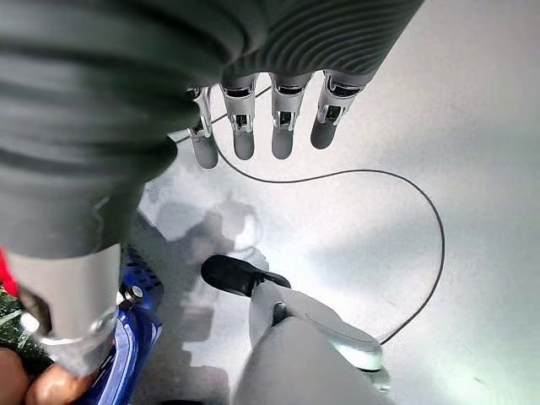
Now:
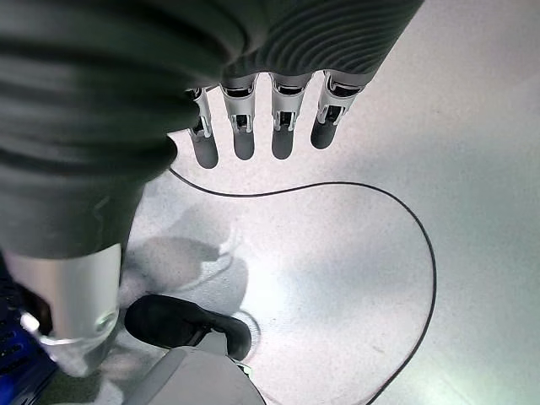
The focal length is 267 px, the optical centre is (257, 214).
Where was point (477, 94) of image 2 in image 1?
[491, 88]
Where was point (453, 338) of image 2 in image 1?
[458, 298]
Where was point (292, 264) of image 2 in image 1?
[321, 236]
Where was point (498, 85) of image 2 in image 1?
[511, 79]
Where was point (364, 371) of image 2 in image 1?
[380, 321]
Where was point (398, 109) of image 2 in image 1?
[416, 104]
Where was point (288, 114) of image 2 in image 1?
on the gripper
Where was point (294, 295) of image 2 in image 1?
[323, 260]
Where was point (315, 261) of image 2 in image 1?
[341, 233]
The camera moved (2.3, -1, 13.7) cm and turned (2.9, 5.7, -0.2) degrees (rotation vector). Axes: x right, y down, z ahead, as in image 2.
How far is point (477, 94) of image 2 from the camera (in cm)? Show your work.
Match in image 1: (491, 88)
Lens distortion: small
Without the rotation = (491, 88) rotated by (-2.9, -5.7, 0.2) degrees = (444, 114)
Parallax in x = 444 - 477 = -33 px
Pixels from centre = 444 - 257 = 187 px
Depth = (focal length · move right - pixels from centre · move ahead) / parallax = (267 · 2.3 - 187 · 13.7) / (-33) = (614.1 - 2561.9) / (-33) = -1947.8 / (-33) = 59.0 cm
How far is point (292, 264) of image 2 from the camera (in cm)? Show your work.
Match in image 1: (321, 236)
Lens distortion: small
Without the rotation = (321, 236) rotated by (-2.9, -5.7, 0.2) degrees = (294, 249)
Parallax in y = 249 - 264 = -15 px
Pixels from centre = 249 - 214 = 35 px
Depth = (focal length · move down - pixels from centre · move ahead) / parallax = (267 · (-1) - 35 · 13.7) / (-15) = (-267 - 479.5) / (-15) = -746.5 / (-15) = 49.8 cm
